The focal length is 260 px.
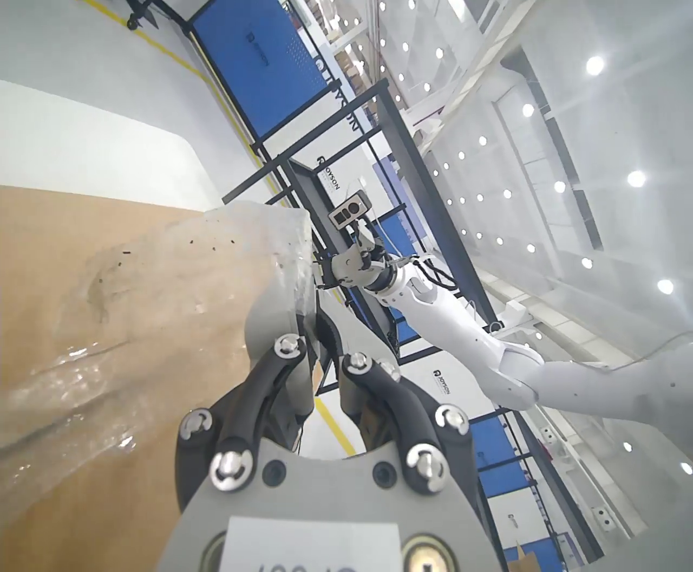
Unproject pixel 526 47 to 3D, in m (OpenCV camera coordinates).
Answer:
(2.813, -3.503, 3.365)

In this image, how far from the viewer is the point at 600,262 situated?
169.27 inches

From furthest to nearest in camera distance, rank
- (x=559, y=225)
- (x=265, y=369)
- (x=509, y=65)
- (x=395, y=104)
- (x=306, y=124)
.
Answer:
(x=559, y=225) → (x=509, y=65) → (x=306, y=124) → (x=395, y=104) → (x=265, y=369)

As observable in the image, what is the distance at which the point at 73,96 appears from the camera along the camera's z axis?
1.07m

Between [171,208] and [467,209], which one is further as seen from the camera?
[467,209]

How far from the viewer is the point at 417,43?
4077 mm

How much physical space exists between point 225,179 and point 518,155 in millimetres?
4819

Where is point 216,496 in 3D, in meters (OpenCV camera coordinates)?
(-0.026, 0.046, 0.055)

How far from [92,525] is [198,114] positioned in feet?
8.97

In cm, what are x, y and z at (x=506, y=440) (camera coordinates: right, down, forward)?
(210.3, 179.8, 298.5)

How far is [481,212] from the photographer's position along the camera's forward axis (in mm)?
5448

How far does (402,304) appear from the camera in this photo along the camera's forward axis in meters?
0.47

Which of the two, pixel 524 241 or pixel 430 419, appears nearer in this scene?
pixel 430 419

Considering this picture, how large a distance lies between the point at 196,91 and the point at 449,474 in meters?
3.08

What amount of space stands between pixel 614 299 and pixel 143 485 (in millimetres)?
6583

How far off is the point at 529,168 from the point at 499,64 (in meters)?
1.73

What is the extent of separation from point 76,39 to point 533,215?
19.916 ft

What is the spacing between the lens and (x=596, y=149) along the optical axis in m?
3.65

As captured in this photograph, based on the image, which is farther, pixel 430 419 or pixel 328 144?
pixel 328 144

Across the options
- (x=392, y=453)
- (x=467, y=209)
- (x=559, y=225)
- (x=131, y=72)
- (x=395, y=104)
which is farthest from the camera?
(x=467, y=209)

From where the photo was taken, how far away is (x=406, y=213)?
2.81m

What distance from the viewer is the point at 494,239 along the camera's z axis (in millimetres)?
5516

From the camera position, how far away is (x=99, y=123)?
382 millimetres
